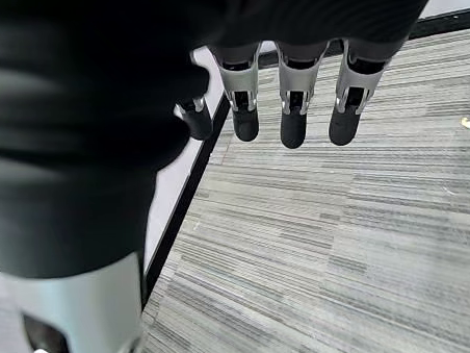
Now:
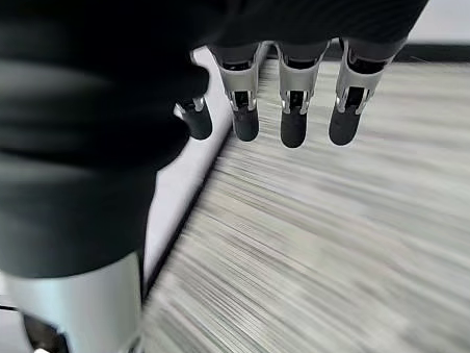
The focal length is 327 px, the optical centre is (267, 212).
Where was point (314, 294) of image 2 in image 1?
[291, 231]
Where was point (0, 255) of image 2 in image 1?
on the gripper
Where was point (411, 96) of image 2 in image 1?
hidden
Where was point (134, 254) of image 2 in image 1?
on the gripper
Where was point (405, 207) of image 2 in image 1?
[351, 151]
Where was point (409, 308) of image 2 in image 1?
[362, 221]
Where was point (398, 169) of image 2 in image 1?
hidden
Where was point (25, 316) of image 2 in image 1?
on the gripper
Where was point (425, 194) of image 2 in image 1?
[365, 138]
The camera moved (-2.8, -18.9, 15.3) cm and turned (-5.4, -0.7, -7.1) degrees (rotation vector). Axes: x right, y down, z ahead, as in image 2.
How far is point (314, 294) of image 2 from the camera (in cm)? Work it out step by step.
In image 1: (291, 231)
Lens distortion: small
Corrected for the turn = (291, 231) rotated by (5.4, 0.7, 7.1) degrees = (294, 203)
Disparity in y = 203 − 294 = -91 px
Pixels from centre = 203 − 212 = -9 px
Depth = (focal length × move down − pixels from centre × move ahead) / disparity = (327 × (-18.9) − (-9) × 15.3) / (-91) = (-6180.3 − (-137.7)) / (-91) = -6042.6 / (-91) = 66.4 cm
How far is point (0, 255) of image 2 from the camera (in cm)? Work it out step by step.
In image 1: it moves with the camera, so can't triangulate
Depth ≈ 5.8 cm
